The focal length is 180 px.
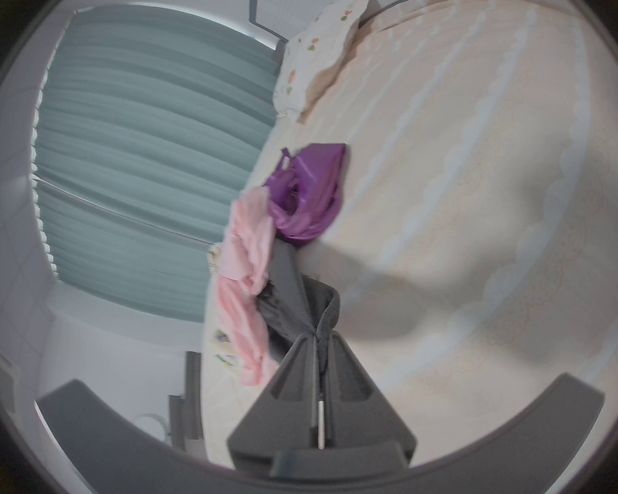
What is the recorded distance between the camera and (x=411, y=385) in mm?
88

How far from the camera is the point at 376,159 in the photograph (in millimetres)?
168

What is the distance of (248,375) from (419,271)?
0.891 feet

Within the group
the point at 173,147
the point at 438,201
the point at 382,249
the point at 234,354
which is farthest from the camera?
the point at 173,147

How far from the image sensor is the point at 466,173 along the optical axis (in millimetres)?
89

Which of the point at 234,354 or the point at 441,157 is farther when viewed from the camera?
the point at 234,354

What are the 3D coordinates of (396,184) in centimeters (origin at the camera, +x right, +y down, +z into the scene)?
(7.7, -5.6, 14.1)

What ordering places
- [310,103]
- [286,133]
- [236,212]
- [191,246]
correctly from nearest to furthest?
[236,212], [310,103], [286,133], [191,246]

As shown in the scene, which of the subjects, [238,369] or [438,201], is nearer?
[438,201]

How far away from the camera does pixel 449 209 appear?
0.322 feet

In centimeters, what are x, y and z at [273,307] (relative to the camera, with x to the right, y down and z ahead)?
(-4.7, 8.1, 22.6)

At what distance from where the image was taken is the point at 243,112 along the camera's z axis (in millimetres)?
1059

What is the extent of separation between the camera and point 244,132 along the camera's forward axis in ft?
3.77

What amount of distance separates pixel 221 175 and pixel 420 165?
1.52 meters

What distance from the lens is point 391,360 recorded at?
0.351ft

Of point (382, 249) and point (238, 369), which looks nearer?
point (382, 249)

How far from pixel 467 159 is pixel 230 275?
0.923ft

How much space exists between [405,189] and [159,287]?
8.744 ft

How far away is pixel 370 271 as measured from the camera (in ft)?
0.48

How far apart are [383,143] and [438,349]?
194 millimetres

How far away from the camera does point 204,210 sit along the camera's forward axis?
1429 millimetres

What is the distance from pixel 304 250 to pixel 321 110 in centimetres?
33.2

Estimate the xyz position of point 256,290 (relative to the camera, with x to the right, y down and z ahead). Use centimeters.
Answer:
(-7.0, 5.9, 22.9)
